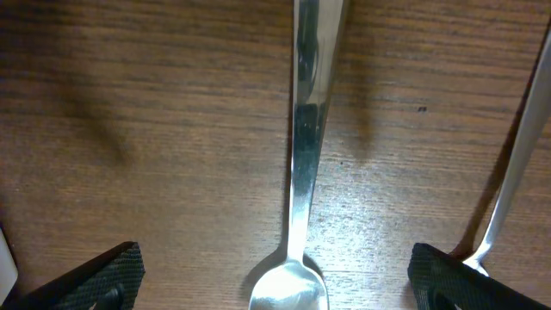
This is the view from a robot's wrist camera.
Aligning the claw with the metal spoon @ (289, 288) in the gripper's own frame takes 0.8 centimetres right and 4.7 centimetres down.
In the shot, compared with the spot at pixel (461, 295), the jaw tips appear higher.
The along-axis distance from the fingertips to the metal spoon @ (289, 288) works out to 2.6 centimetres.
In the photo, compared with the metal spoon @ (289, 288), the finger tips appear higher.
